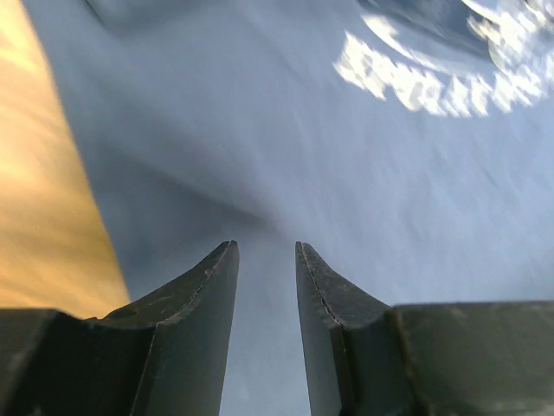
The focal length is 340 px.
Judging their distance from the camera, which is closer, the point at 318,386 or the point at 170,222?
the point at 318,386

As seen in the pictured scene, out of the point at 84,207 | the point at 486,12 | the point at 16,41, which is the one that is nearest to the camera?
the point at 16,41

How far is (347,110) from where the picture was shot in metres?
0.173

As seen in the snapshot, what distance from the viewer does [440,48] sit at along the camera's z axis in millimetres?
184

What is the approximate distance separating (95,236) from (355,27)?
0.497ft

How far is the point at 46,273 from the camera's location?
14.0cm

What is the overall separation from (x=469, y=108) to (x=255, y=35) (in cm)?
14.4

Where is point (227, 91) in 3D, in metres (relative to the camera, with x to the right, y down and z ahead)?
(-0.023, -0.052, 0.146)

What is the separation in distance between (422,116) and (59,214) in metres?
0.190

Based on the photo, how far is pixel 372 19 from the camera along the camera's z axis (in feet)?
0.532

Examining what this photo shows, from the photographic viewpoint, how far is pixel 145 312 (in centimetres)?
7.4

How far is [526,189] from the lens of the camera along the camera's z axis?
0.263 m

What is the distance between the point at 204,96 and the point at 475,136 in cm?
17.6

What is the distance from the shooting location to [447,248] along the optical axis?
0.245 meters

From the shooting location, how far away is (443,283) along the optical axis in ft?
0.846

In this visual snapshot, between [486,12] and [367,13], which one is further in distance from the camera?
[486,12]

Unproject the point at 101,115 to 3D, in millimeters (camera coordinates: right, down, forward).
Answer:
(-69, -37, 130)

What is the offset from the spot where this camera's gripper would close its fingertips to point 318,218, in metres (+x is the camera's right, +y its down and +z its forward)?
(0.027, -0.013, 0.039)

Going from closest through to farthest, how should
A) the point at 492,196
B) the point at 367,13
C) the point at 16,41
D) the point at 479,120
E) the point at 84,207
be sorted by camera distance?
the point at 16,41 < the point at 84,207 < the point at 367,13 < the point at 479,120 < the point at 492,196

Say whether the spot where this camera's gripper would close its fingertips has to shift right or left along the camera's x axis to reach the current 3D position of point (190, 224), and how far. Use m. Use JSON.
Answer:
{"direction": "left", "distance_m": 0.036}

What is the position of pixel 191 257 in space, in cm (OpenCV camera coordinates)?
(-4.3, 2.2, 16.5)

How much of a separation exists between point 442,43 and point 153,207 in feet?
0.571

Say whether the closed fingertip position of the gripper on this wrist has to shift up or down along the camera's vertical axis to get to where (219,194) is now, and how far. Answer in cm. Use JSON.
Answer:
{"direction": "up", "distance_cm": 2.5}

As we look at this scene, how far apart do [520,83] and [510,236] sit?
121 mm

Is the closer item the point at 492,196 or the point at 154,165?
the point at 154,165

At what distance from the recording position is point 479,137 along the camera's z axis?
0.220 metres

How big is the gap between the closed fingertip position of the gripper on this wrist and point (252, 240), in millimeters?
27
